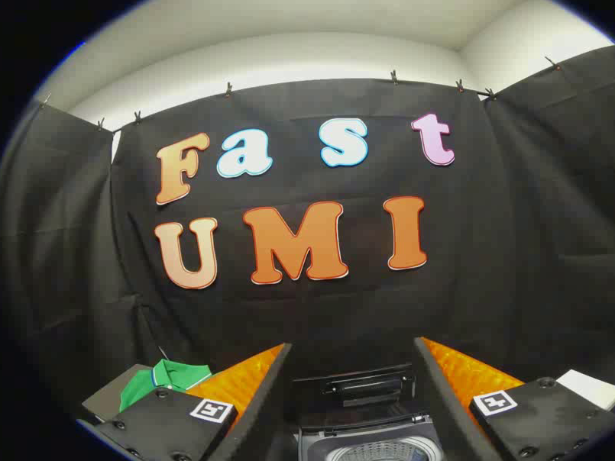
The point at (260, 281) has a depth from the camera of 957 mm.
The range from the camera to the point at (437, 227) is 908 mm.
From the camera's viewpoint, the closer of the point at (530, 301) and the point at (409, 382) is the point at (409, 382).
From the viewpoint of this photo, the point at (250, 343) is 951 mm away.
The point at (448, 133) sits 947 mm from the camera.
